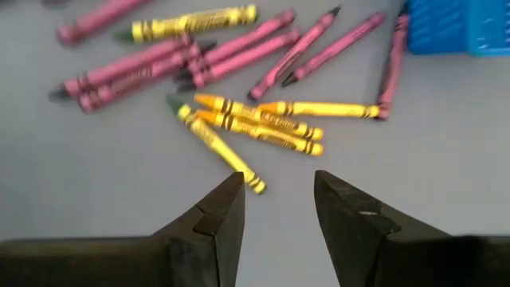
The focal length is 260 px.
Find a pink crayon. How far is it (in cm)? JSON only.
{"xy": [245, 58], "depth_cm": 17.2}
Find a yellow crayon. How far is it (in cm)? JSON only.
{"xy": [231, 123], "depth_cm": 17.5}
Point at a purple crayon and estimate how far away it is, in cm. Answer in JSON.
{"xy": [374, 21], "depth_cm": 18.8}
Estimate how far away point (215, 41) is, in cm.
17.0
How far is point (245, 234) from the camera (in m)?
0.189
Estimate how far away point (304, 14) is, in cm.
18.4
